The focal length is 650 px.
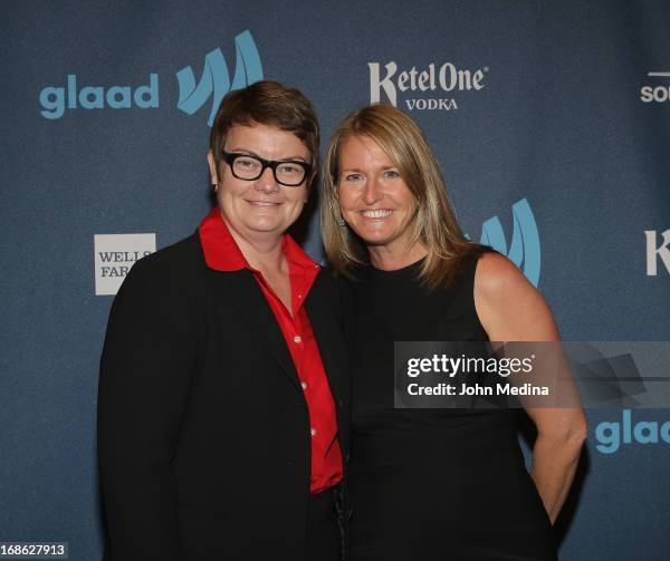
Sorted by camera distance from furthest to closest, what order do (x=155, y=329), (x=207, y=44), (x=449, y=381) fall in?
(x=207, y=44)
(x=449, y=381)
(x=155, y=329)

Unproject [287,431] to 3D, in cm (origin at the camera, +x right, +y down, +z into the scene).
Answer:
(-10, 30, 131)

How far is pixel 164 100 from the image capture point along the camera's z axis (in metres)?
2.23

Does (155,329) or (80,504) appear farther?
(80,504)

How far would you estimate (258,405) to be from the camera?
4.22 ft

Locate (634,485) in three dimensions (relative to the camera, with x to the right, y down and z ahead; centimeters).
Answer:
(106, 73, 231)

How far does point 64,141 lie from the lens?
2.23 metres

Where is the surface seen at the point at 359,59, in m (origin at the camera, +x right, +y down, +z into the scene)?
(0.08, -0.76, 2.23)

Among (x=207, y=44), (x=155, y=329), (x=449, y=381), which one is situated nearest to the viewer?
(x=155, y=329)

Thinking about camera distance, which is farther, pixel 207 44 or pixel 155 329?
pixel 207 44

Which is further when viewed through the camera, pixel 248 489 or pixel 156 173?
pixel 156 173

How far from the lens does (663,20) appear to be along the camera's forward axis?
2.24 meters

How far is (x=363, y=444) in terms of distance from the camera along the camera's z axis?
1530 millimetres

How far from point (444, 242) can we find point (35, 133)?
1507 mm

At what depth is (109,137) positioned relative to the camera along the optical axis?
223cm

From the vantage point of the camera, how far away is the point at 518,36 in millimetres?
2245

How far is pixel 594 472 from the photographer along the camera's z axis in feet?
7.58

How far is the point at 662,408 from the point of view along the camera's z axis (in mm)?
2294

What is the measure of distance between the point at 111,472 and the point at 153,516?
11 cm

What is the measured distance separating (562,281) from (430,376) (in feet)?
3.30

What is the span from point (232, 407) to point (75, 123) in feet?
4.68

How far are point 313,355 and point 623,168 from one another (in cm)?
144

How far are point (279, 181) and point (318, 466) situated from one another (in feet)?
2.07
